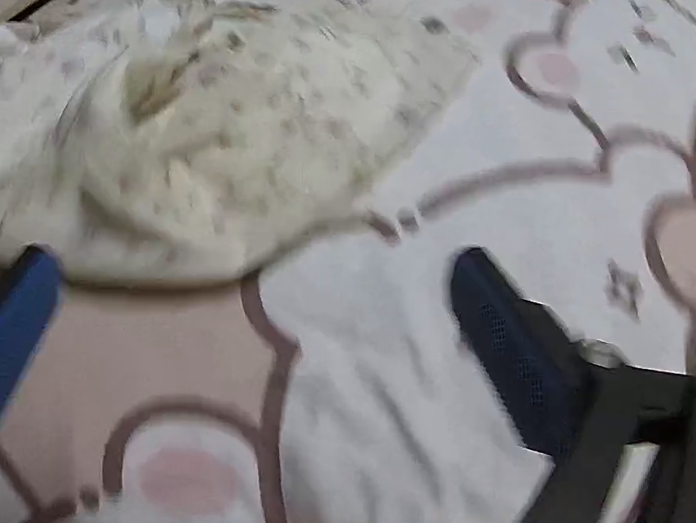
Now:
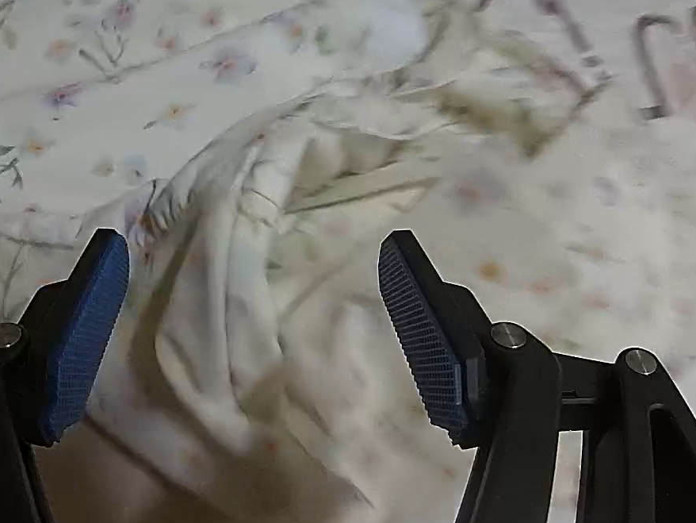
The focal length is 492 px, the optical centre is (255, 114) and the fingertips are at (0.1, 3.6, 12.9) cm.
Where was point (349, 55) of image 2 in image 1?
[137, 40]
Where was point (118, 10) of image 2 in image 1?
out of view
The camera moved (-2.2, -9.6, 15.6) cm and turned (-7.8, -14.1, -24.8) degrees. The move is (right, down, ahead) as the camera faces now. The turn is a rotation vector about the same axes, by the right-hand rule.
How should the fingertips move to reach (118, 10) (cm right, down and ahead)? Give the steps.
Same point in image 1: out of view, so can't triangulate
Estimated depth ≈ 28.0 cm
Right of the camera ≈ -8.2 cm
Down from the camera ≈ -6.2 cm
From the fingertips = (right, down, depth) - fingertips = (-8.2, -6.2, 28.0) - (0.1, 3.6, 12.9) = (-8.3, -9.8, 15.1) cm
If I closed now, would that point be between the fingertips? no
